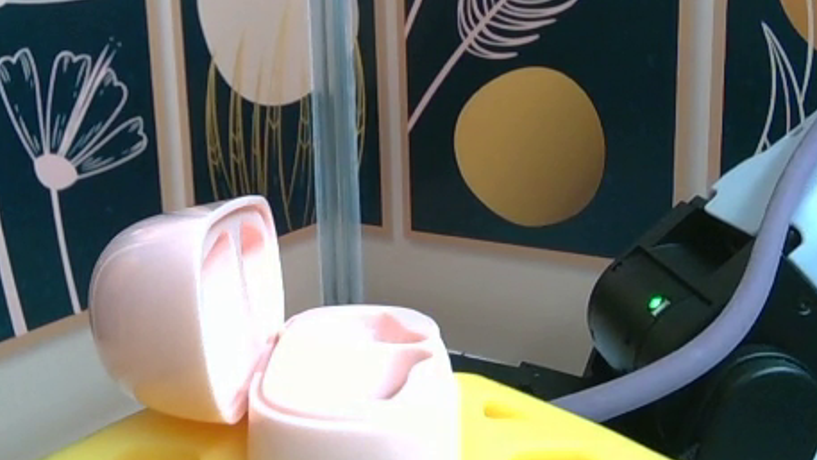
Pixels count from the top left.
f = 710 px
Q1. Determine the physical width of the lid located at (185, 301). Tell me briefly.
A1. To fit around the lid located at (185, 301), the fingers should spread 2.3 cm.

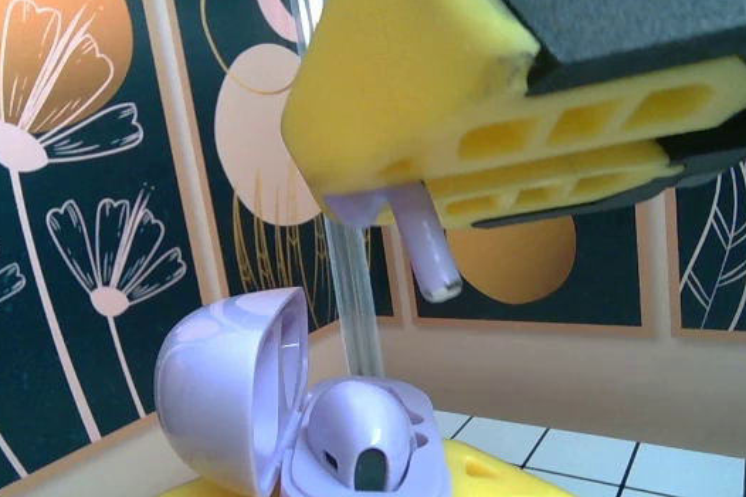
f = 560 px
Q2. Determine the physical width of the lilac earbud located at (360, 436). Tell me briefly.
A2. To fit around the lilac earbud located at (360, 436), the fingers should spread 1.3 cm.

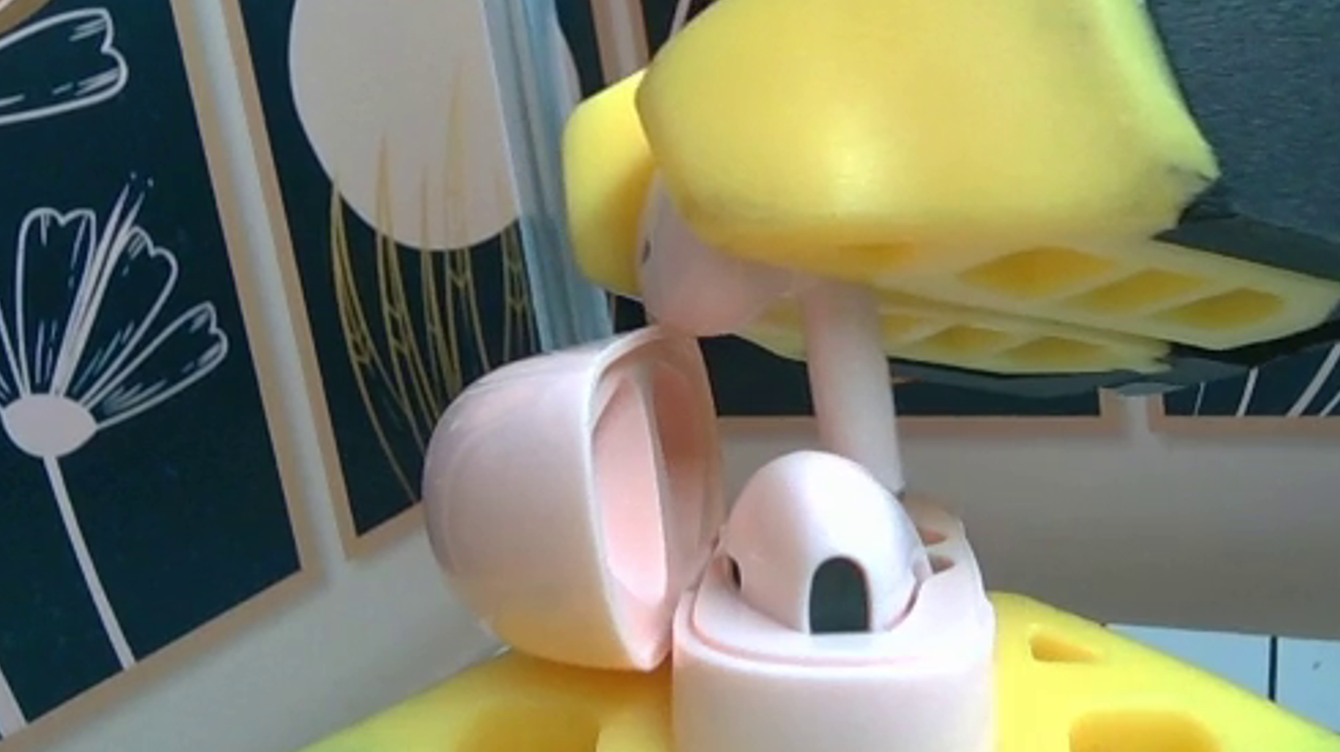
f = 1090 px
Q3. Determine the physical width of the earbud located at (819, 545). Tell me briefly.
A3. To fit around the earbud located at (819, 545), the fingers should spread 1.4 cm.

